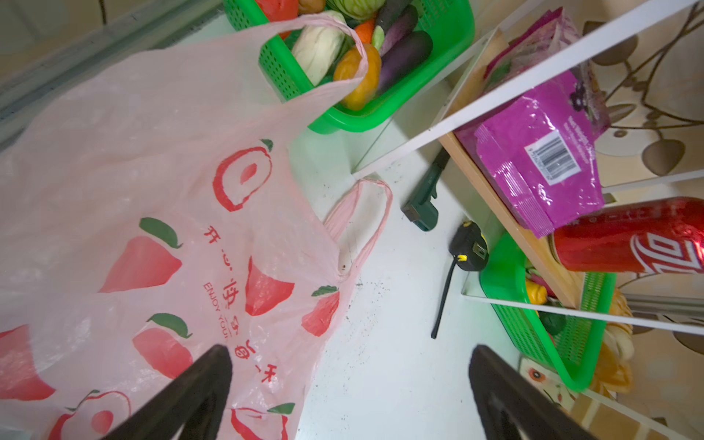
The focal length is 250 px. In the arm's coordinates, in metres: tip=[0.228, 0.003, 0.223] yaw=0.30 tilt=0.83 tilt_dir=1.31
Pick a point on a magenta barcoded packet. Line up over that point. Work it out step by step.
Magenta barcoded packet: pixel (534, 163)
Going straight down, the gripper lands at: (274, 318)
Offset right in the image ≈ 0.183 m
Offset up in the image ≈ 0.117 m
Image right, in the arm's axes = (cos(yaw), sin(yaw)) = (cos(0.30), sin(0.30)) = (0.955, 0.296)
Image up, in the arm's axes = (-sin(yaw), cos(yaw)) = (-0.296, 0.955)
Move = offset right × image right + offset up × image up = 0.183 × (0.955, 0.296) + 0.117 × (-0.296, 0.955) = (0.140, 0.166) m
Goal = tip + move = (0.228, 0.003) + (0.140, 0.166) = (0.368, 0.169) m
Distance to move = √(0.140² + 0.166²) = 0.217 m
Already lined up (within 0.02 m)? 0.217 ≥ 0.02, so no
